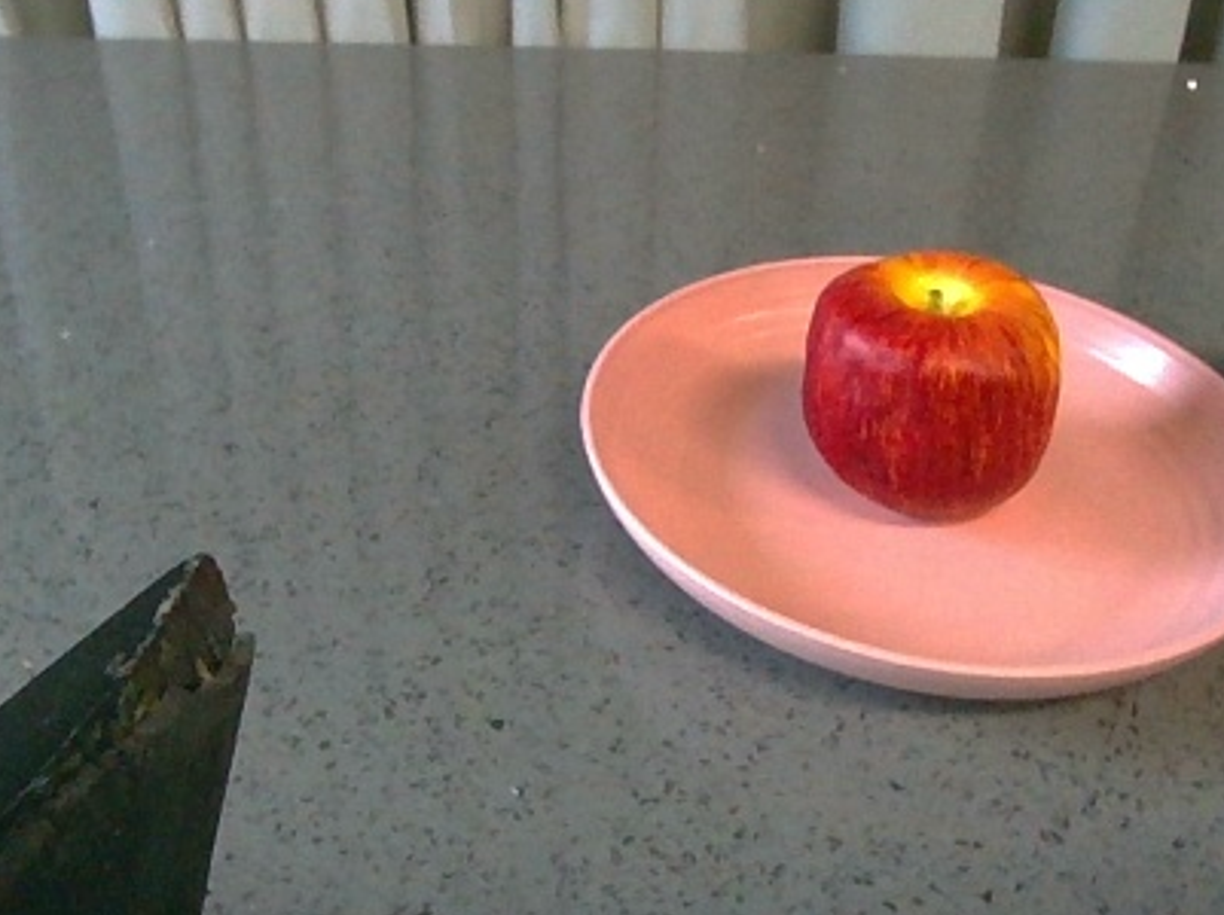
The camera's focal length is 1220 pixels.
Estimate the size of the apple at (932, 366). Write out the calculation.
Real size ≈ 7.4 cm
Edges: (932, 251), (932, 520)
Size in the image = 520 - 251 = 269 px
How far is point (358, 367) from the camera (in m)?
0.41
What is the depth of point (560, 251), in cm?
49.4
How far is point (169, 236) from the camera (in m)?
0.50
